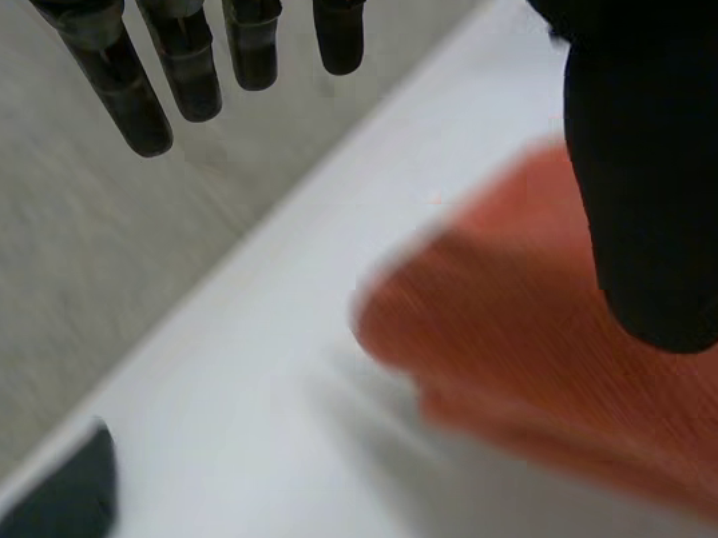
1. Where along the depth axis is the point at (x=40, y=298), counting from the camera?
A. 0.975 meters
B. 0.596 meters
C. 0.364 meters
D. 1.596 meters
B
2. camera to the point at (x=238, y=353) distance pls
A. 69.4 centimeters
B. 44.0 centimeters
B
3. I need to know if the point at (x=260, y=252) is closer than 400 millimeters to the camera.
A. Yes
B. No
B
